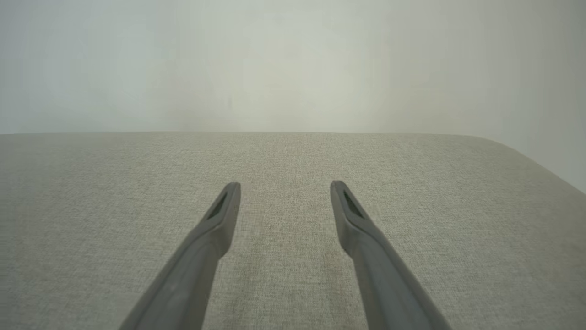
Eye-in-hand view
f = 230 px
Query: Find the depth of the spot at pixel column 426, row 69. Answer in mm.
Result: About 433 millimeters
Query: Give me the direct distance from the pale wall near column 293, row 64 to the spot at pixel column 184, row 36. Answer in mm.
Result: About 211 millimeters
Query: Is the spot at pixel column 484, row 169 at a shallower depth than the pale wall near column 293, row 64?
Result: Yes
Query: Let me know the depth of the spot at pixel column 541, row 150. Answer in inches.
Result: About 20 inches
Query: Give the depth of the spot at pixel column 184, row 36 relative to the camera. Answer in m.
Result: About 0.42 meters
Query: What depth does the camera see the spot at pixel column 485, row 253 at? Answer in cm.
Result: About 16 centimeters
